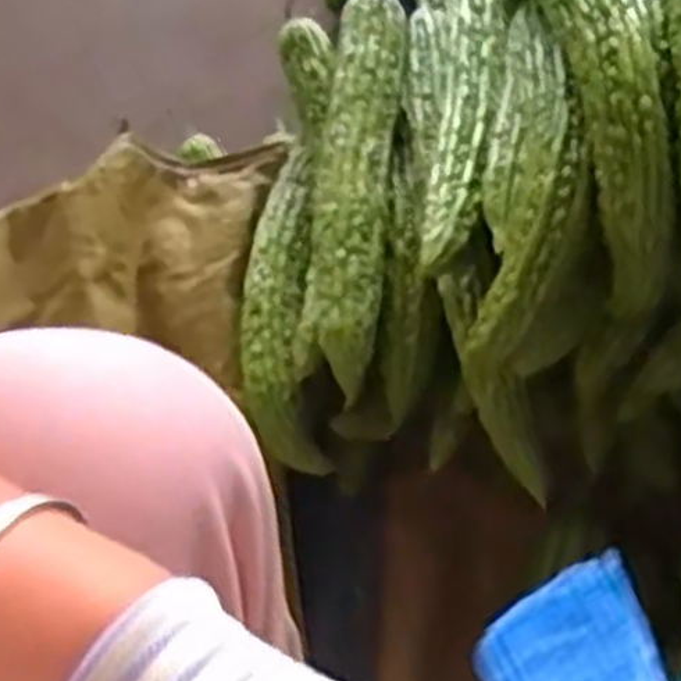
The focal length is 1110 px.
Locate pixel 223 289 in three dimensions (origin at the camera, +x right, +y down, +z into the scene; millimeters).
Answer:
(-78, -35, 758)

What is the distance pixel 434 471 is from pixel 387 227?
165mm

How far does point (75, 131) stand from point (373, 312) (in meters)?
0.41

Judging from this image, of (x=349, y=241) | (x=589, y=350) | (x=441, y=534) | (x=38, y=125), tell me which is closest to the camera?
(x=589, y=350)

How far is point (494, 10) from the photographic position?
729 mm

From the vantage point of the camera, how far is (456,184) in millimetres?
622

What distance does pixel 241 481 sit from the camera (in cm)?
36.0

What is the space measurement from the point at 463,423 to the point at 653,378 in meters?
0.14

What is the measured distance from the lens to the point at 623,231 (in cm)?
54.2

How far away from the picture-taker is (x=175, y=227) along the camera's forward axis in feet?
2.67

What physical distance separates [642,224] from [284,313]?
0.27m

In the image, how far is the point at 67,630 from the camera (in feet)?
0.83

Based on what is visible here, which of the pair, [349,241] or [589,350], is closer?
[589,350]

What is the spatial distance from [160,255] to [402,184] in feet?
0.62

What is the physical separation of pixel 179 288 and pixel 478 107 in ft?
0.81

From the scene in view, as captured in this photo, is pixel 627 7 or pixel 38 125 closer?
pixel 627 7

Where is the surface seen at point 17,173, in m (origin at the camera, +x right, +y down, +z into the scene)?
(-0.270, -0.142, 0.961)

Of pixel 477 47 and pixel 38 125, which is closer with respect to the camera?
pixel 477 47

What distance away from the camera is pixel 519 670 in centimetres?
37.7

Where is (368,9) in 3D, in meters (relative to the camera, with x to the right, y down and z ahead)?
(0.020, -0.234, 0.772)

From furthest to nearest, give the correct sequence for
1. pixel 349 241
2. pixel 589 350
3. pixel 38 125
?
pixel 38 125 → pixel 349 241 → pixel 589 350

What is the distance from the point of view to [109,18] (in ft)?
3.24

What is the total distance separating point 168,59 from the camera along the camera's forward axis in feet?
3.21
